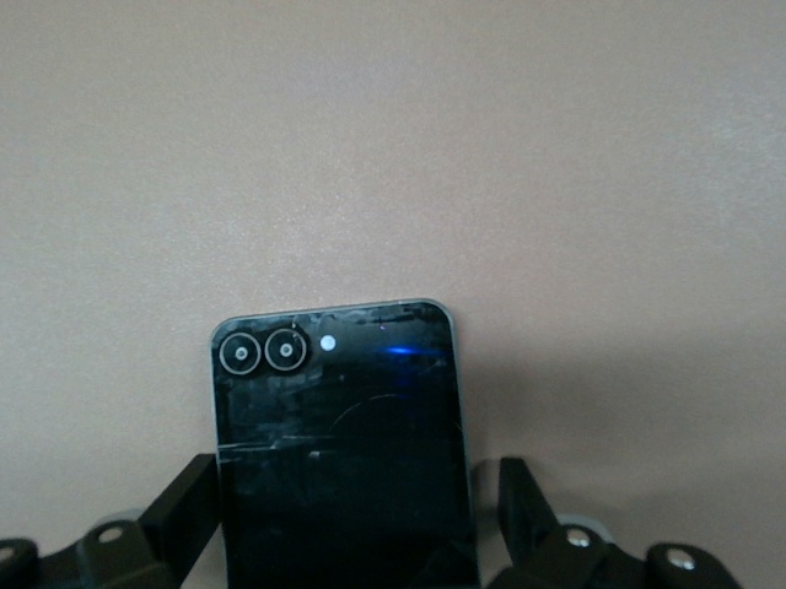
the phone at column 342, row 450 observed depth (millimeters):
136
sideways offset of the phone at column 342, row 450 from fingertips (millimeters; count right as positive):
-5
